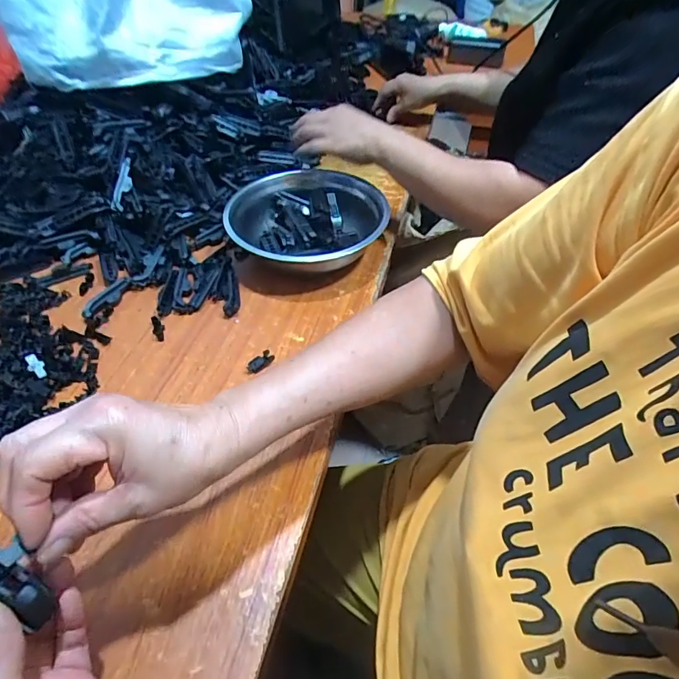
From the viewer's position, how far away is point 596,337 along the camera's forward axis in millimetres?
225

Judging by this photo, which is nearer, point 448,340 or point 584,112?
point 448,340

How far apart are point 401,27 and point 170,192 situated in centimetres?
92.0

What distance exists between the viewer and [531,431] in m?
0.251

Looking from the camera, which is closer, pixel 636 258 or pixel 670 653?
pixel 670 653

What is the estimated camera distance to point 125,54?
600 mm

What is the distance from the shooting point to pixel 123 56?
0.599 m

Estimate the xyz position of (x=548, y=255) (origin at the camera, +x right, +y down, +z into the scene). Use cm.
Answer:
(12.5, -5.0, 26.9)

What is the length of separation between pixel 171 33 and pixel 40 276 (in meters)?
0.387

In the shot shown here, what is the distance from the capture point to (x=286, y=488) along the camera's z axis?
0.386m

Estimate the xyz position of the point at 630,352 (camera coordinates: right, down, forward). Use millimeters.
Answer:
(134, 6, 208)

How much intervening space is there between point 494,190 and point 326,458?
0.365 m

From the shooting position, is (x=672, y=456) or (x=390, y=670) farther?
(x=390, y=670)

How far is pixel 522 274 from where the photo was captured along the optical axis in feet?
0.943

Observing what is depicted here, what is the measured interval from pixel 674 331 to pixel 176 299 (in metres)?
0.476

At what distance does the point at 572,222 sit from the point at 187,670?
1.218 feet

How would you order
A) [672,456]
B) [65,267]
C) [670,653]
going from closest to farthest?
[670,653] → [672,456] → [65,267]

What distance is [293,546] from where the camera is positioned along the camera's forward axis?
1.161 feet

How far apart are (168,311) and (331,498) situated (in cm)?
28.9

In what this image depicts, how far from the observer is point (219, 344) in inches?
19.53

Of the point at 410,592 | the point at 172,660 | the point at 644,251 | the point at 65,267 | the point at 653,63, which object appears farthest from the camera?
the point at 65,267

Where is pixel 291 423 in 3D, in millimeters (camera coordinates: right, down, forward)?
(-32, 57, 305)

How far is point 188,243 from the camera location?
61.1cm
